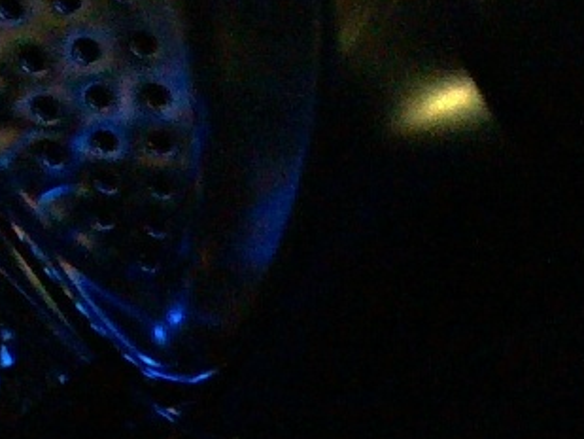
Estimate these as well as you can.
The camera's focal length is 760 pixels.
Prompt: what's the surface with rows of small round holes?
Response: It looks like the perforated metal wall of a washing machine drum.

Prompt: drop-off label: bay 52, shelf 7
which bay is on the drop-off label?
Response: bay 52

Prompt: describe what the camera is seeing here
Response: A very dark, grainy close-up of a curved surface with round holes and shiny blue-lit edges at left, with a blurry yellowish patch of light at upper right.

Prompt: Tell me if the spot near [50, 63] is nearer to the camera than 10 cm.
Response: No.

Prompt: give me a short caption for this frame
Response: Dark close-up with blue glints

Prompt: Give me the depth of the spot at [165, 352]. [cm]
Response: 29.5 cm.

